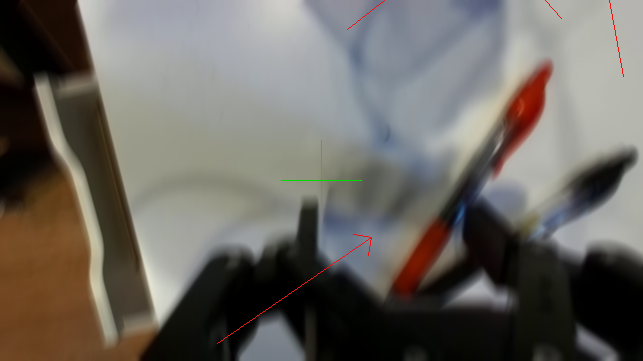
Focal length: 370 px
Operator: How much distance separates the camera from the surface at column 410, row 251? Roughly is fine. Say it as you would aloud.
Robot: nineteen centimetres
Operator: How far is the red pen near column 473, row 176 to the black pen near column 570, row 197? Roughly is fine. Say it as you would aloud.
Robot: five centimetres
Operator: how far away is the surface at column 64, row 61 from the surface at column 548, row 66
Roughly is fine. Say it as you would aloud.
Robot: one hundred seven centimetres
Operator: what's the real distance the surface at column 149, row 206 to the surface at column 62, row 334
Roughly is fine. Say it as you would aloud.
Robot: one hundred five centimetres
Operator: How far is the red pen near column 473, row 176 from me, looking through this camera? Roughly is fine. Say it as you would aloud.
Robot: eighteen centimetres
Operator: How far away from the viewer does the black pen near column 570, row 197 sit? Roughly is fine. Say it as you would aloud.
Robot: eighteen centimetres
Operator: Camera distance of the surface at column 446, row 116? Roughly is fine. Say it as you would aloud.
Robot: eighteen centimetres
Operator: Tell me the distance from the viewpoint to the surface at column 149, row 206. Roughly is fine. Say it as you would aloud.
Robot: nineteen centimetres
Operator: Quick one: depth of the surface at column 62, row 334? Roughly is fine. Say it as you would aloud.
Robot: ninety-six centimetres
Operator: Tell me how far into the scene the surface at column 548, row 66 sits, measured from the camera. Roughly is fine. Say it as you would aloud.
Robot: seventeen centimetres
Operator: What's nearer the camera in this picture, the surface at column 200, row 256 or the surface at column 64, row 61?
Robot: the surface at column 200, row 256
